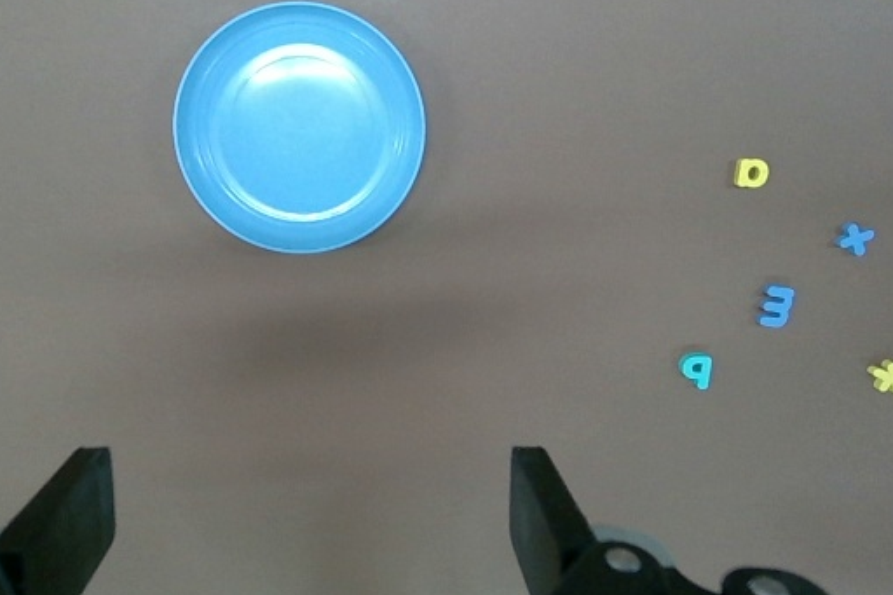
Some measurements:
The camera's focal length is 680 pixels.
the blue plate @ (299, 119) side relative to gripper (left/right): Left
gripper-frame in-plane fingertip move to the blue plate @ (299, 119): 1.4 inches left; 3.9 inches up
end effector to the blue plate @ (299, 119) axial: 15.5 inches
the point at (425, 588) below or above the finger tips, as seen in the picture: Below
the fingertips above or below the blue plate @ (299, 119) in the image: Below
